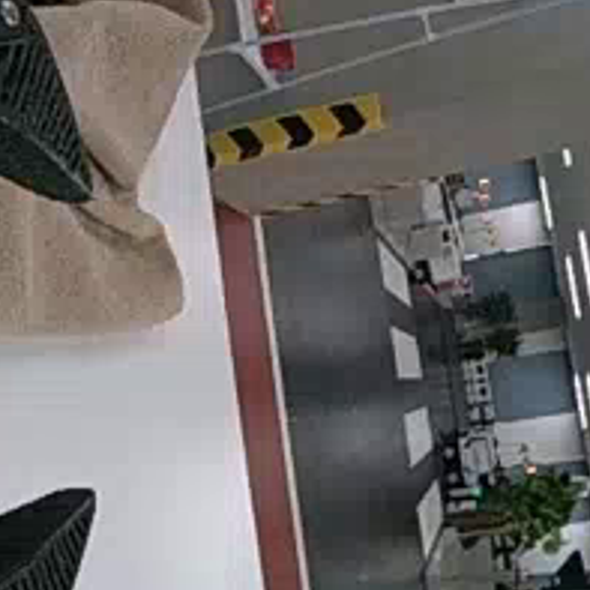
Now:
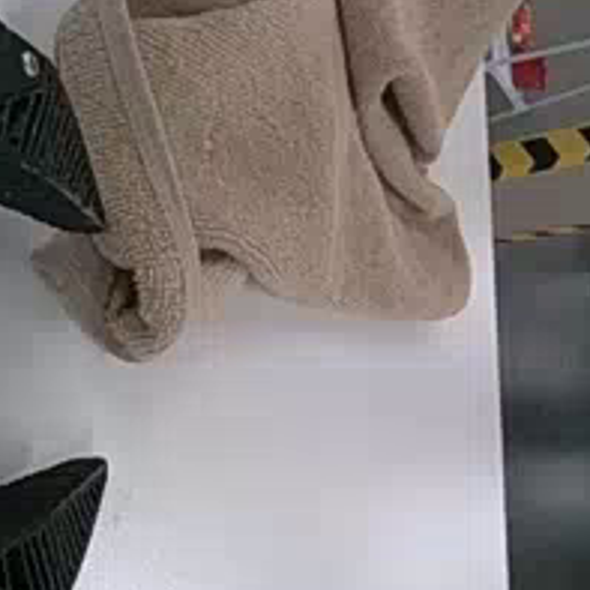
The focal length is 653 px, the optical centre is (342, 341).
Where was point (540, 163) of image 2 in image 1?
[297, 139]
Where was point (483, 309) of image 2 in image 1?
[210, 311]
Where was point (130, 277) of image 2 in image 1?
out of view
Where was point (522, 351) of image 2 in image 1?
[304, 316]
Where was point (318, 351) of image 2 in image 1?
[38, 370]
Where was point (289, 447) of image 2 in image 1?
[15, 457]
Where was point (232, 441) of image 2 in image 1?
out of view
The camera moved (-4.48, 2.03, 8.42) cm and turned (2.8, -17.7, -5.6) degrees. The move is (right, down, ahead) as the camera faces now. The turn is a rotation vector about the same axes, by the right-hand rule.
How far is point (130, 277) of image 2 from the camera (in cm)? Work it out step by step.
In image 1: out of view, so can't triangulate
Estimated depth ≈ 21.9 cm
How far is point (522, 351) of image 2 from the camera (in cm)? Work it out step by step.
In image 1: (304, 316)
Lens distortion: small
With the camera's turn undone = (304, 316) rotated by (-2.8, 17.7, 5.6) degrees = (510, 354)
Shift in x = 510 - 522 = -12 px
Pixels from centre = 510 - 342 = 168 px
Depth = (focal length · move right - pixels from centre · move ahead) / shift = (653 · (-4.48) - 168 · 8.42) / (-12) = (-2925.44 - 1414.56) / (-12) = -4340 / (-12) = 361.7 cm
